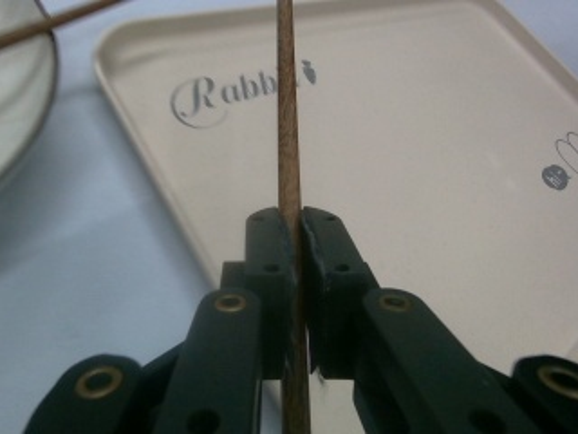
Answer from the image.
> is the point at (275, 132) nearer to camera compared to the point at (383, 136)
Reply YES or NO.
YES
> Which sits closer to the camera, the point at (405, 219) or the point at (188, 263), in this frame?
The point at (188, 263)
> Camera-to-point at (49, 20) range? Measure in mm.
151 millimetres
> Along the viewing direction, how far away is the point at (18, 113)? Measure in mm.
144 millimetres
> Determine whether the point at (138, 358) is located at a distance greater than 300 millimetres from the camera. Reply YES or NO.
NO
